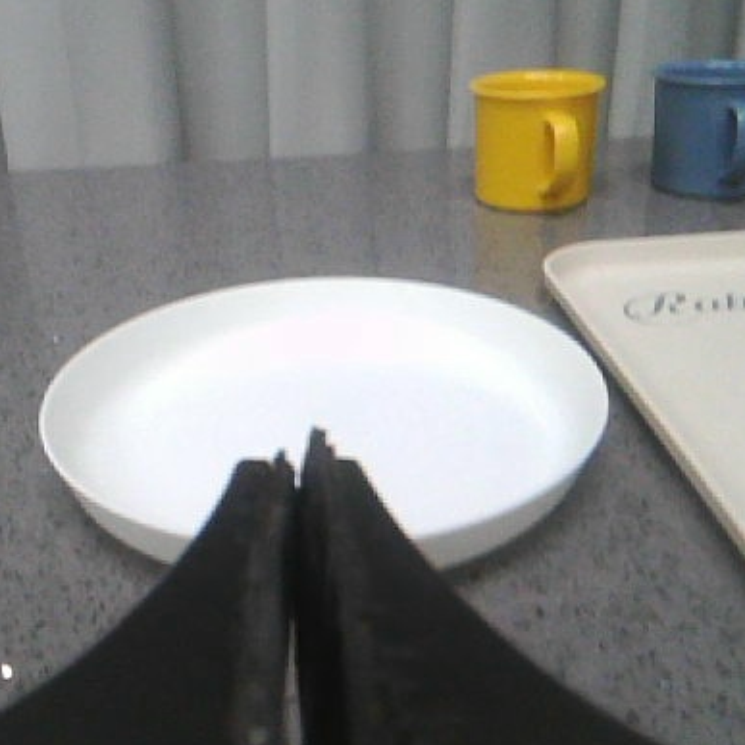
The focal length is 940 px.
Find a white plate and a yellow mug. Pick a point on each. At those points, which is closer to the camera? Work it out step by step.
White plate: at (468, 407), depth ≈ 33.9 cm
Yellow mug: at (534, 112), depth ≈ 53.8 cm
Depths: 33.9 < 53.8
Closer to the camera: white plate
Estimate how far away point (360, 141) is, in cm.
72.9
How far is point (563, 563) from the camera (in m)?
0.257
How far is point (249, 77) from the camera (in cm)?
71.9
